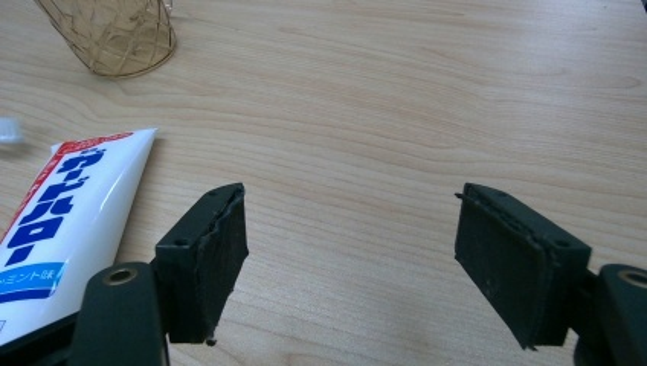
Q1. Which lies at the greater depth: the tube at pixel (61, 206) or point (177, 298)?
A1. tube at pixel (61, 206)

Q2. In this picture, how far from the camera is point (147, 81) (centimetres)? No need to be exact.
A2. 24

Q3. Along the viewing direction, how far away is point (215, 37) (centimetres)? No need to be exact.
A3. 27

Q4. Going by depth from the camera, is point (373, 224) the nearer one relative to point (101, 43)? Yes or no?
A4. Yes.

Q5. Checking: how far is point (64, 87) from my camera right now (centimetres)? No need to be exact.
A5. 24

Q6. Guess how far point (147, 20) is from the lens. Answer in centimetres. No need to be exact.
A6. 23

